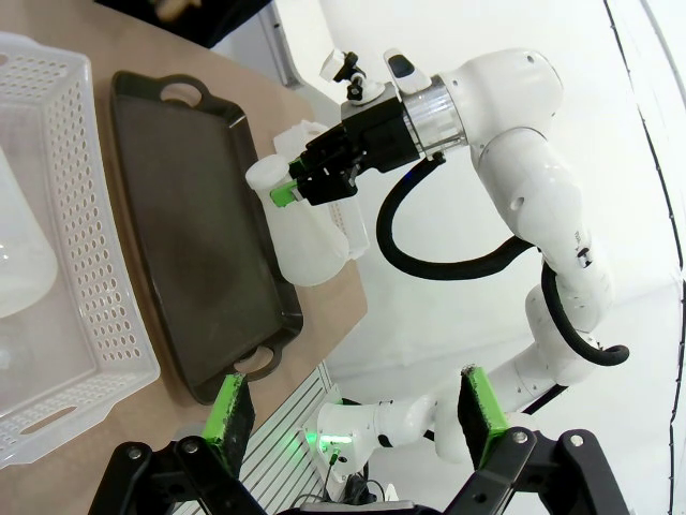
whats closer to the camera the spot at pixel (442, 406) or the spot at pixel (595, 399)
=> The spot at pixel (442, 406)
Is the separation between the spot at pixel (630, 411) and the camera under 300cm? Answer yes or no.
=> Yes
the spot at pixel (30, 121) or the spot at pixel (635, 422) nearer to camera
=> The spot at pixel (30, 121)
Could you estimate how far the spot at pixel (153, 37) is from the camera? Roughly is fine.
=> Roughly 45cm
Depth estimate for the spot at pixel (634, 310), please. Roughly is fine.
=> Roughly 166cm
